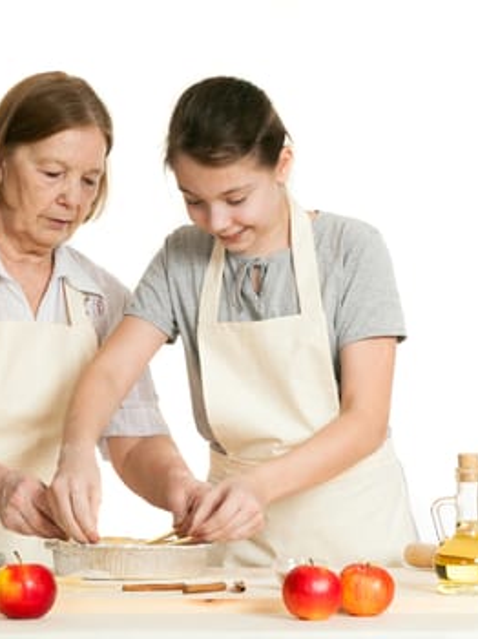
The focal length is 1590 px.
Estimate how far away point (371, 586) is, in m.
1.945
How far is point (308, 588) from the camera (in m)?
1.892
